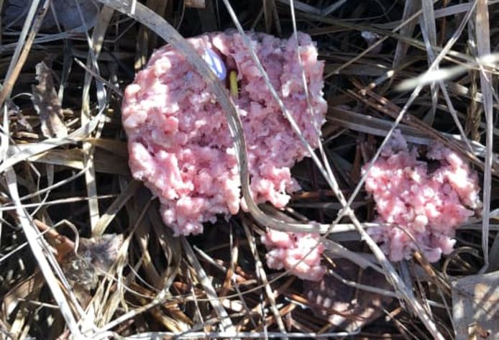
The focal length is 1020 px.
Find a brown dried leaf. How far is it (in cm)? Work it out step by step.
Position in the image: (48, 103)
Edges: (39, 62), (55, 136)
Size in the image = √((55 - 39)² + (136 - 62)²) = 76 px
Physical size ≈ 2.9 cm
Distance = focal length × physical size / size in the image = 1020 × 2.9 / 76 = 38.9 cm
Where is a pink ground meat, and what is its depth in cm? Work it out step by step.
Position in the image: (203, 132)
Edges: (144, 181), (316, 53)
Size in the image = √((316 - 144)² + (181 - 53)²) = 214 px
Physical size ≈ 8.1 cm
Distance = focal length × physical size / size in the image = 1020 × 8.1 / 214 = 38.6 cm
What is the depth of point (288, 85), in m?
0.39
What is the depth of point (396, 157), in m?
0.39
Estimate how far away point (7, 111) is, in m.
0.38
